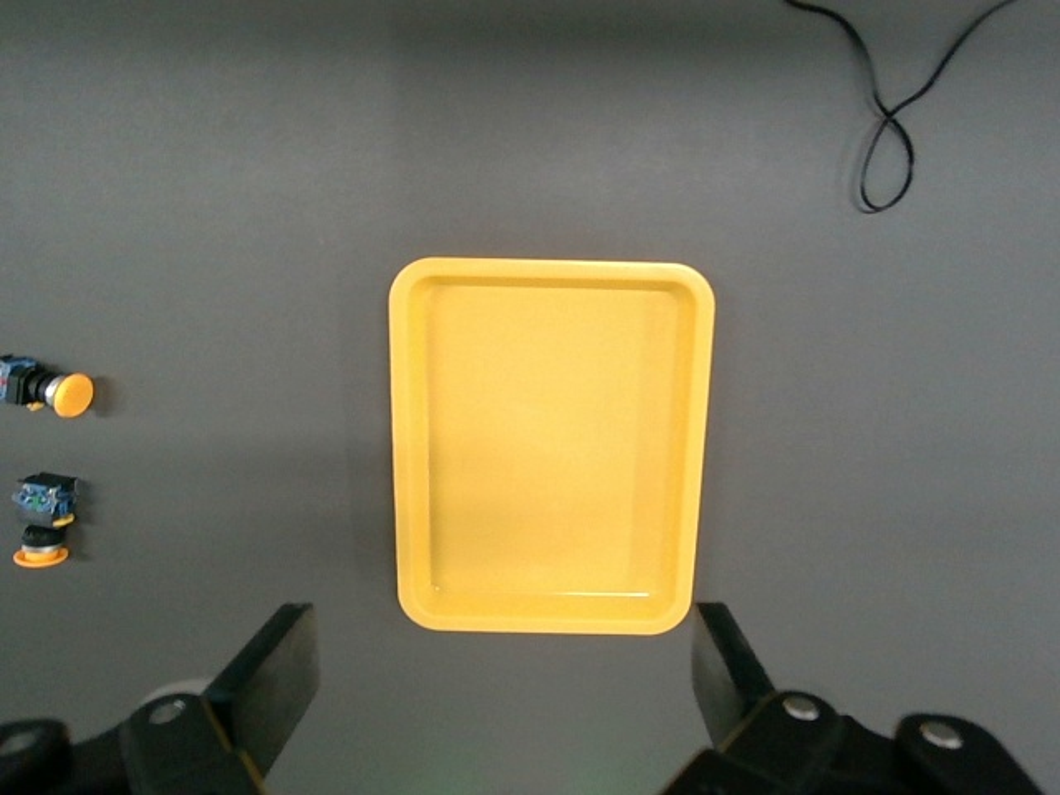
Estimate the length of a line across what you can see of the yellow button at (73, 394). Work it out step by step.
True size ~ 3.9 cm
Opposite edges: (66, 416), (81, 374)
Size in the image = sqrt((81 - 66)**2 + (416 - 374)**2) = 45 px
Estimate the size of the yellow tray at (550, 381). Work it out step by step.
True size ~ 33.1 cm
Opposite edges: (544, 631), (552, 262)
Size in the image = sqrt((552 - 544)**2 + (631 - 262)**2) = 369 px
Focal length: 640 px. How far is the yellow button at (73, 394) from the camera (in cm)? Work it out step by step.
Distance = focal length * true size / size in the image = 640 * 3.9 / 45 = 55.5 cm
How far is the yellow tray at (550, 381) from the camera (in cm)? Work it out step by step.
Distance = focal length * true size / size in the image = 640 * 33.1 / 369 = 57.4 cm
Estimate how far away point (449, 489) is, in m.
0.581
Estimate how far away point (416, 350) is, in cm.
54.2
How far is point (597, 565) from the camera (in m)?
0.596
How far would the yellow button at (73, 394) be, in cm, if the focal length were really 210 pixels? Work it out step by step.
Distance = focal length * true size / size in the image = 210 * 3.9 / 45 = 18.2 cm
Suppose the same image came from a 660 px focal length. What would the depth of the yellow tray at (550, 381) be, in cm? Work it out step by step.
Distance = focal length * true size / size in the image = 660 * 33.1 / 369 = 59.2 cm
